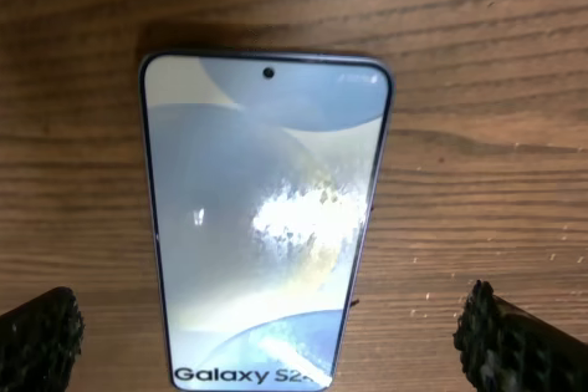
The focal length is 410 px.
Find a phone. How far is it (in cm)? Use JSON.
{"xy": [265, 122], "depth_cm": 12.4}
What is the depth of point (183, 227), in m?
0.144
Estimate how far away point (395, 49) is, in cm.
12.1
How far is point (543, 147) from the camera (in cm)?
14.1
